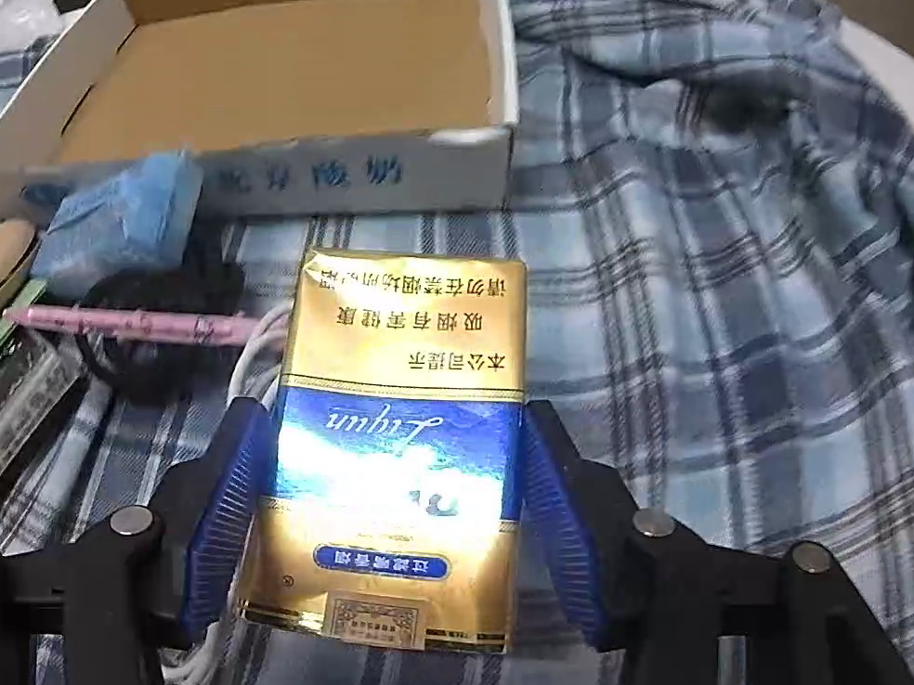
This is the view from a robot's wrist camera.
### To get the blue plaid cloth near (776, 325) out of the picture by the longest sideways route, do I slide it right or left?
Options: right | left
left

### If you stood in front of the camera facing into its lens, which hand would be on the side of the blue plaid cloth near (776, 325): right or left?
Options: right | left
left

